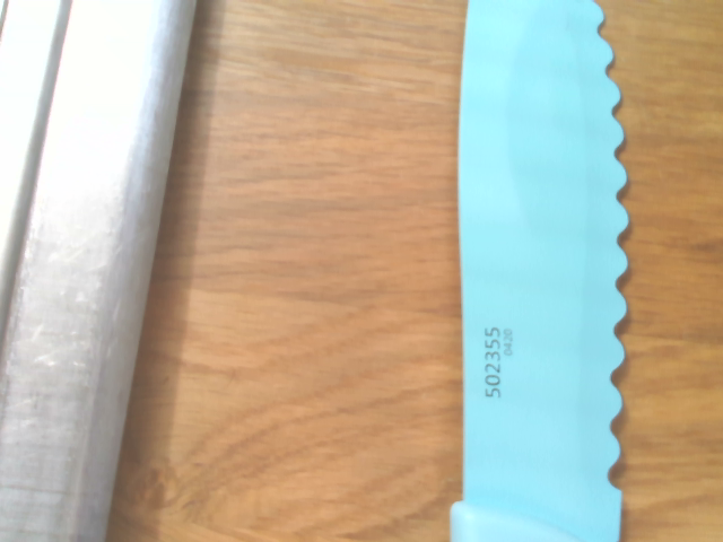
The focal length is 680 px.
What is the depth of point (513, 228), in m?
0.152
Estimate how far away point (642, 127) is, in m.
0.158
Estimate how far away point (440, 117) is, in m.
0.157
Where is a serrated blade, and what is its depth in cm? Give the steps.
Location: (543, 217)
Endpoints: (462, 269), (622, 272)
Apparent size = sqrt((622 - 462)^2 + (272 - 269)^2) = 160 px
Physical size: about 3.5 cm
Distance from the camera = focal length * physical size / apparent size = 680 * 3.5 / 160 = 14.9 cm
